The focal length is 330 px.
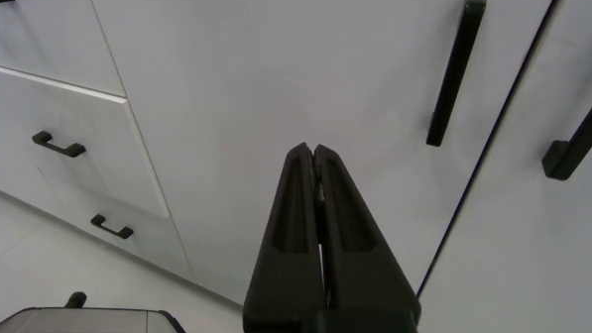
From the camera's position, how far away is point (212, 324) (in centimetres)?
69.9

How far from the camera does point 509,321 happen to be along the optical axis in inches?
13.65

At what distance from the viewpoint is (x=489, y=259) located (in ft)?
1.00

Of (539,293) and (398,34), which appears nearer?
(398,34)

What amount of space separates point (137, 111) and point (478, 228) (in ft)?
1.30

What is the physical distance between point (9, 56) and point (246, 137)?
393 mm

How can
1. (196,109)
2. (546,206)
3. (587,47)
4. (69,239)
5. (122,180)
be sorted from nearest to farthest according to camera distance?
1. (587,47)
2. (546,206)
3. (196,109)
4. (122,180)
5. (69,239)

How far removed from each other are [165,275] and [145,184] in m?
0.39

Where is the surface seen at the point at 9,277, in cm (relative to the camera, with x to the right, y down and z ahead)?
(-72.6, 28.0, 80.1)

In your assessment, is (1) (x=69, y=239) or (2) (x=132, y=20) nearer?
(2) (x=132, y=20)

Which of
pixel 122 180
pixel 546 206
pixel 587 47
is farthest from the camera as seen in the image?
pixel 122 180

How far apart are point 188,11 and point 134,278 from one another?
2.345 ft

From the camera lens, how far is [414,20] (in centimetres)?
21.3

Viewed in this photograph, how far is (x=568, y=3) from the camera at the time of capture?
0.567 ft

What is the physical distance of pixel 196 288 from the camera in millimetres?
760

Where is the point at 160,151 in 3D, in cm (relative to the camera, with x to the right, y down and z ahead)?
(-18.2, -2.0, 43.0)

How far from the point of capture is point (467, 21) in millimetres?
177

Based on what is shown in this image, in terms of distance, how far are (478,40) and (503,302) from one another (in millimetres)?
273

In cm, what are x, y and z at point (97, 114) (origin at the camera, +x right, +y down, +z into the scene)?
(-26.9, -7.0, 43.1)

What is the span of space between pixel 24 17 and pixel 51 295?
26.46 inches

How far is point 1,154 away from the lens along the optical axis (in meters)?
0.71

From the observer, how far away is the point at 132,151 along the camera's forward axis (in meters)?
0.45

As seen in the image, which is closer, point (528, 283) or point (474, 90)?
point (474, 90)
